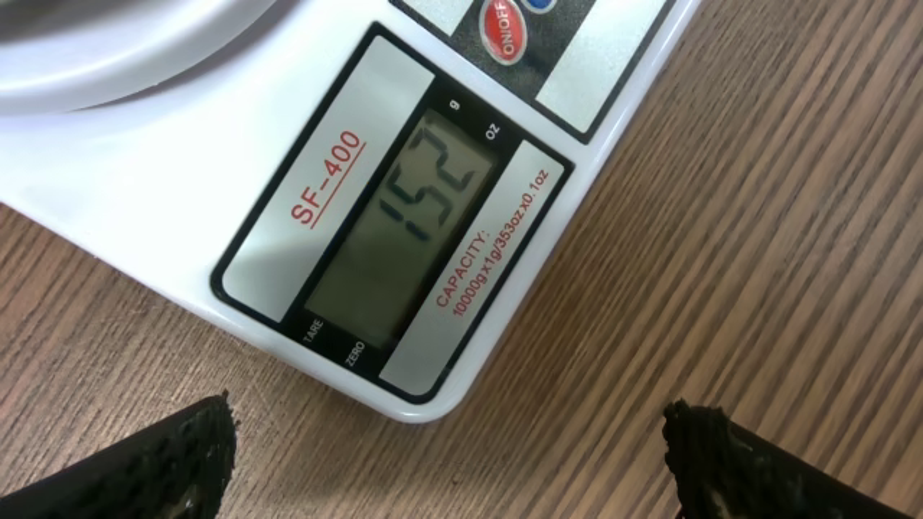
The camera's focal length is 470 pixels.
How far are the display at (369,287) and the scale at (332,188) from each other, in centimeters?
2.3 cm
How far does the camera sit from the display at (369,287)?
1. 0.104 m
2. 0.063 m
1
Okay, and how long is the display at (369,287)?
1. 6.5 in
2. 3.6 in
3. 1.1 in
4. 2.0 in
4
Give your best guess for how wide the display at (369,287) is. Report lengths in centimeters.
2.0 cm
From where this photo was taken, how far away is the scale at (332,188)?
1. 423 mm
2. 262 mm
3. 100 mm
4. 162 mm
3
